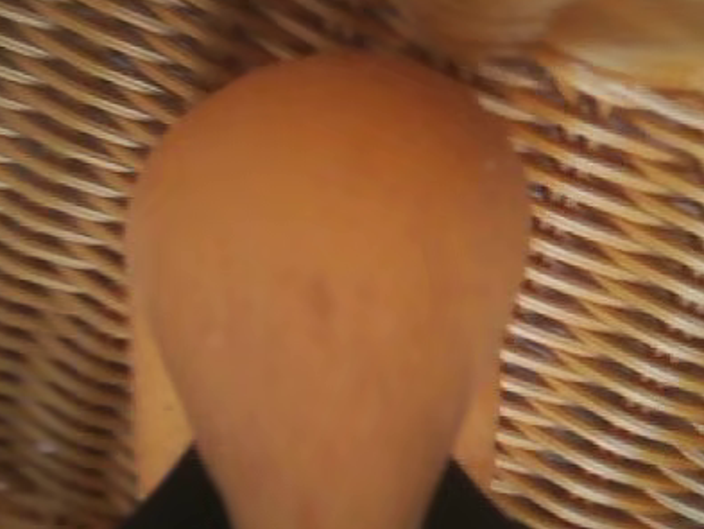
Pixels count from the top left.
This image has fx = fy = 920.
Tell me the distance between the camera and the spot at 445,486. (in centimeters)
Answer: 8.7 centimeters
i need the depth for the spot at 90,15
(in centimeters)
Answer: 14.8 centimeters
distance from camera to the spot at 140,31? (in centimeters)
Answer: 14.9 centimeters
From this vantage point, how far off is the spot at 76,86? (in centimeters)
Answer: 15.4 centimeters
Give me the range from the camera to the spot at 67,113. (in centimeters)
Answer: 15.6 centimeters
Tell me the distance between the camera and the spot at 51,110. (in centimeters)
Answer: 15.6 centimeters
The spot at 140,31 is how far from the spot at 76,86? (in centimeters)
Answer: 1.6 centimeters
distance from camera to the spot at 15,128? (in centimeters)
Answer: 15.8 centimeters
